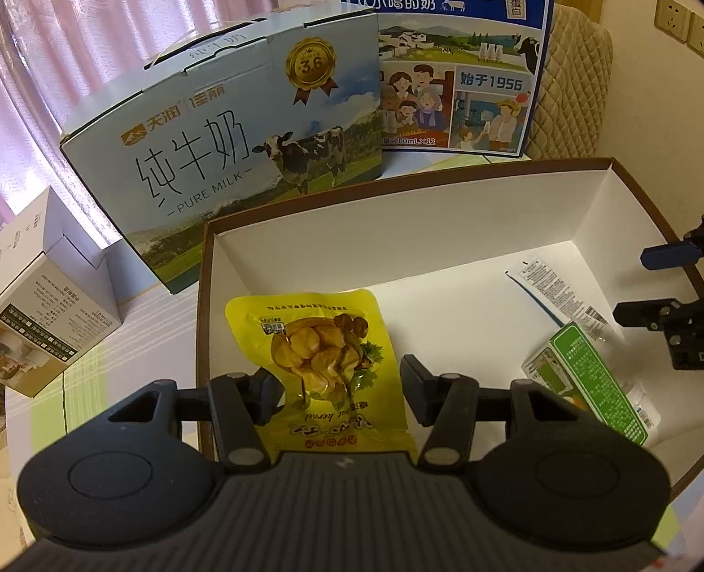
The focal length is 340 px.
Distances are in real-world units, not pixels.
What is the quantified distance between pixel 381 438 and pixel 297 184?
0.26 m

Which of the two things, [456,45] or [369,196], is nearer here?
[369,196]

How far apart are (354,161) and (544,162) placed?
0.641 ft

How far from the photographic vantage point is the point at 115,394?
0.26 meters

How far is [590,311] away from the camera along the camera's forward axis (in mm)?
250

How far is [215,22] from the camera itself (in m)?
0.77

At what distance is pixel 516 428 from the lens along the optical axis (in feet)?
0.23

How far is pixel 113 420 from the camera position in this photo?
6.5 cm

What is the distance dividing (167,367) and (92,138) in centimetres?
21.1

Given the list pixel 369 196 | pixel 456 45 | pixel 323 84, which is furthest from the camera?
pixel 456 45

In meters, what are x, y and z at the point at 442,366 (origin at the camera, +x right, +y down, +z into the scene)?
(0.073, 0.066, 0.260)

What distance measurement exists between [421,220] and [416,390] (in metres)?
0.16

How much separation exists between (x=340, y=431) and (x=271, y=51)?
254 millimetres

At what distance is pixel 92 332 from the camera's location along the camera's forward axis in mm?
276

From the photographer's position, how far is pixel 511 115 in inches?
13.35

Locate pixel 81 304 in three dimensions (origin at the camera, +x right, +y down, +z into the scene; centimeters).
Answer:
(-26.4, 2.0, 24.9)

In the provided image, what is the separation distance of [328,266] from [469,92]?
266mm

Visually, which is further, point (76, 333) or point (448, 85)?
point (448, 85)

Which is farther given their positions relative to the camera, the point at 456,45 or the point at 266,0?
the point at 266,0

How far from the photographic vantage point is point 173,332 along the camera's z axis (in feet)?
0.97

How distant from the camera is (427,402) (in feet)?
0.35

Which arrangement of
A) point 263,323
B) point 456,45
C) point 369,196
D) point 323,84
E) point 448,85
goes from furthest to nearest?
point 448,85 → point 456,45 → point 323,84 → point 369,196 → point 263,323

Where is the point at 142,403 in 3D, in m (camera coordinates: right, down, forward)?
(-0.059, 0.033, 0.077)
